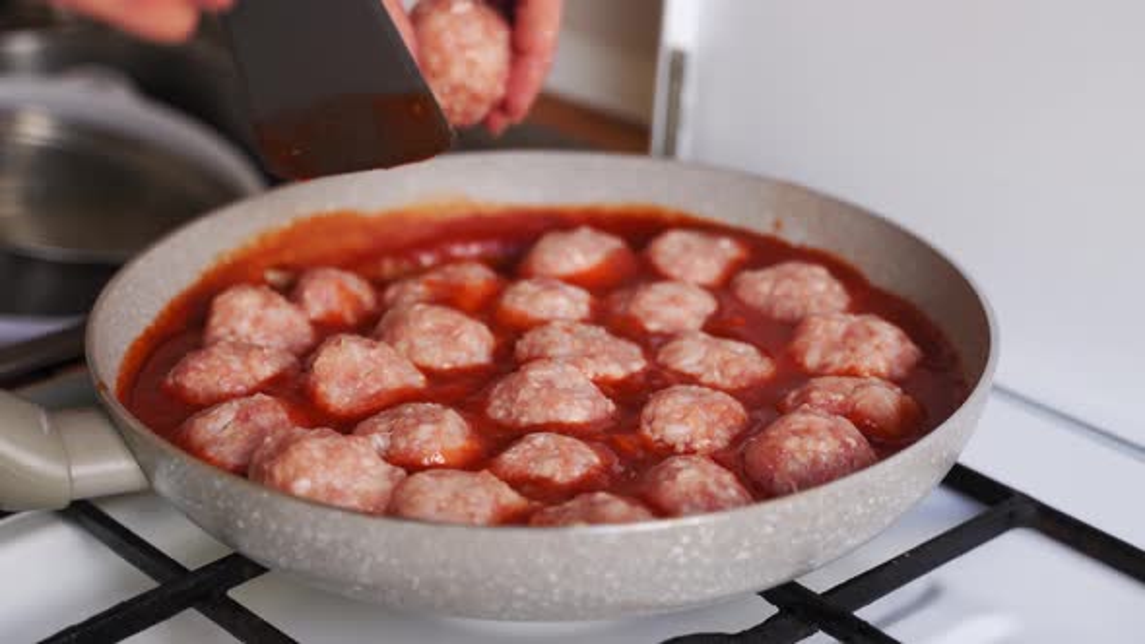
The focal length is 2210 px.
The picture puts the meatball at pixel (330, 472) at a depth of sixty-five centimetres.
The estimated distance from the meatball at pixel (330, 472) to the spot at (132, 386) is twelve centimetres.
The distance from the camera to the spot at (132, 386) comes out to seventy-three centimetres.
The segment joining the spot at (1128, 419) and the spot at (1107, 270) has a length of five centimetres.
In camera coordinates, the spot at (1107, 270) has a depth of seventy-six centimetres.
